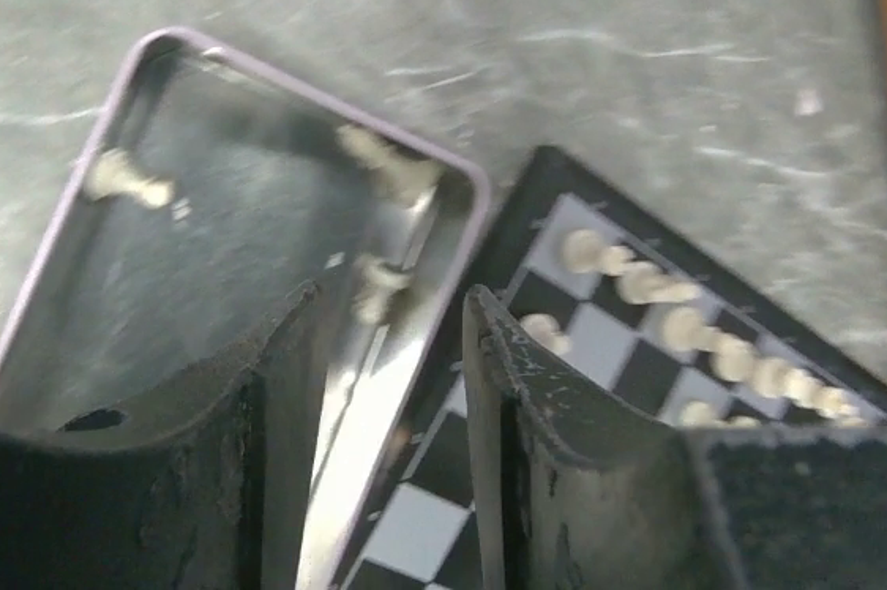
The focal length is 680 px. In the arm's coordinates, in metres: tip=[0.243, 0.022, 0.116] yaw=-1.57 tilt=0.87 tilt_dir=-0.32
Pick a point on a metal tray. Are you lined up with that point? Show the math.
Metal tray: at (235, 196)
Where the gripper would land if lowered vertically: (301, 240)
Error right in the image ≈ -0.023 m
Error up in the image ≈ 0.017 m
Image right, in the arm's axes = (cos(yaw), sin(yaw)) = (cos(-1.57), sin(-1.57)) = (0.001, -1.000)
Image up, in the arm's axes = (-sin(yaw), cos(yaw)) = (1.000, 0.001)
Move = error right × image right + error up × image up = -0.023 × (0.001, -1.000) + 0.017 × (1.000, 0.001) = (0.017, 0.023) m
Target = tip + move = (0.243, 0.022) + (0.017, 0.023) = (0.260, 0.045) m
Distance to move = √(0.017² + 0.023²) = 0.029 m
Lined up (within 0.02 m)? 0.029 ≥ 0.02, so no
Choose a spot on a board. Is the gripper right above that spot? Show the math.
Board: at (617, 341)
Where the gripper would land if lowered vertically: (301, 240)
Error right in the image ≈ 0.130 m
Error up in the image ≈ -0.044 m
Image right, in the arm's axes = (cos(yaw), sin(yaw)) = (cos(-1.57), sin(-1.57)) = (0.001, -1.000)
Image up, in the arm's axes = (-sin(yaw), cos(yaw)) = (1.000, 0.001)
Move = error right × image right + error up × image up = 0.130 × (0.001, -1.000) + (-0.044) × (1.000, 0.001) = (-0.044, -0.130) m
Target = tip + move = (0.243, 0.022) + (-0.044, -0.130) = (0.199, -0.108) m
Distance to move = √((-0.044)² + (-0.130)²) = 0.137 m
Lined up (within 0.02 m)? 0.137 ≥ 0.02, so no
